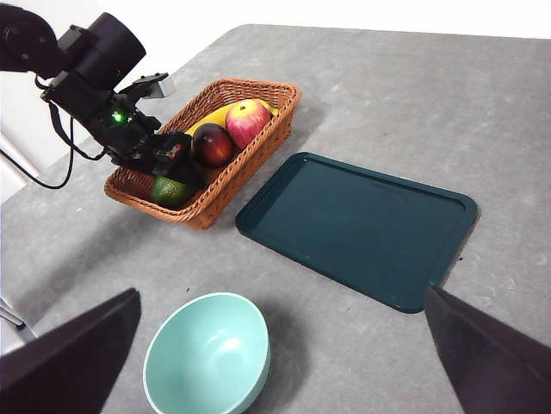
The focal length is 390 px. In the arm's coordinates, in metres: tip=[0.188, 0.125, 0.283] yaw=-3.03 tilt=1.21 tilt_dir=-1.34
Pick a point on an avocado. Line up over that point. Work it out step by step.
Avocado: pixel (172, 191)
Where the gripper would land: below the image
Offset right in the image ≈ -0.220 m
Offset up in the image ≈ 0.341 m
Image right, in the arm's axes = (cos(yaw), sin(yaw)) = (cos(-3.03), sin(-3.03)) = (-0.994, -0.111)
Image up, in the arm's axes = (-sin(yaw), cos(yaw)) = (0.111, -0.994)
Move = offset right * image right + offset up * image up = -0.220 * (-0.994, -0.111) + 0.341 * (0.111, -0.994) = (0.257, -0.315) m
Target = tip + move = (0.188, 0.125) + (0.257, -0.315) = (0.445, -0.190) m
Length of the move = sqrt(0.257^2 + (-0.315)^2) = 0.407 m
Lined up already (within 0.02 m)? 0.407 >= 0.02, so no
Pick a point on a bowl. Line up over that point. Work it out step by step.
Bowl: pixel (207, 358)
Where the gripper would land: below the image
Offset right in the image ≈ -0.157 m
Offset up in the image ≈ 0.115 m
Image right, in the arm's axes = (cos(yaw), sin(yaw)) = (cos(-3.03), sin(-3.03)) = (-0.994, -0.111)
Image up, in the arm's axes = (-sin(yaw), cos(yaw)) = (0.111, -0.994)
Move = offset right * image right + offset up * image up = -0.157 * (-0.994, -0.111) + 0.115 * (0.111, -0.994) = (0.169, -0.097) m
Target = tip + move = (0.188, 0.125) + (0.169, -0.097) = (0.357, 0.028) m
Length of the move = sqrt(0.169^2 + (-0.097)^2) = 0.195 m
Lined up already (within 0.02 m)? 0.195 >= 0.02, so no
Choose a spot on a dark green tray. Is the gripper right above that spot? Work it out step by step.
Dark green tray: pixel (357, 224)
Where the gripper would land: below the image
Offset right in the image ≈ 0.019 m
Offset up in the image ≈ 0.258 m
Image right, in the arm's axes = (cos(yaw), sin(yaw)) = (cos(-3.03), sin(-3.03)) = (-0.994, -0.111)
Image up, in the arm's axes = (-sin(yaw), cos(yaw)) = (0.111, -0.994)
Move = offset right * image right + offset up * image up = 0.019 * (-0.994, -0.111) + 0.258 * (0.111, -0.994) = (0.010, -0.259) m
Target = tip + move = (0.188, 0.125) + (0.010, -0.259) = (0.198, -0.134) m
Length of the move = sqrt(0.010^2 + (-0.259)^2) = 0.259 m
Lined up (within 0.02 m)? 0.259 >= 0.02, so no
